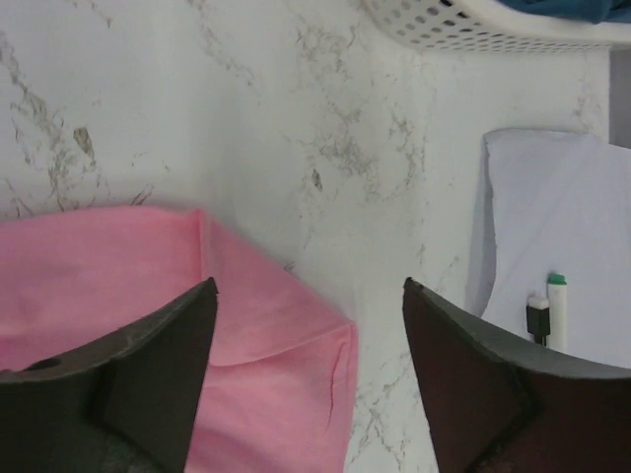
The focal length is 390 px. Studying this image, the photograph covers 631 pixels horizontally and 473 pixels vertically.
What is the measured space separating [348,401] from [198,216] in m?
0.155

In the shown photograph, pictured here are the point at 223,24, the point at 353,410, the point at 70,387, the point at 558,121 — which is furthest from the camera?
the point at 558,121

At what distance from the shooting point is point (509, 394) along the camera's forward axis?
69 mm

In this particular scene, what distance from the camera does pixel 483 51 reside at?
0.899 ft

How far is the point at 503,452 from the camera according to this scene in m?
0.072

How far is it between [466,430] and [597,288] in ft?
1.085

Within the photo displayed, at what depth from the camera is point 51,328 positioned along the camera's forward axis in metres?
0.194

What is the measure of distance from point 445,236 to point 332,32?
156 mm

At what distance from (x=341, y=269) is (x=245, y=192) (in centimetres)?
7.8

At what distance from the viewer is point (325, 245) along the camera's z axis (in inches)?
9.63

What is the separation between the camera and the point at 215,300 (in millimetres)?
148

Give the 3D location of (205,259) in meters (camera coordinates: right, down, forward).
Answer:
(-0.059, 0.012, 0.209)

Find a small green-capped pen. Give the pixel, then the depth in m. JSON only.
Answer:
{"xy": [557, 306], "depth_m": 0.309}

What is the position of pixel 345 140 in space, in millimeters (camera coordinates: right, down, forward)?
(20, -62, 245)

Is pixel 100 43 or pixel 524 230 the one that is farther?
pixel 524 230

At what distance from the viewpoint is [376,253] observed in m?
0.258

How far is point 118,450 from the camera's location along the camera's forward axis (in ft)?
0.246

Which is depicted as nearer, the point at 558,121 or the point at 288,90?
the point at 288,90
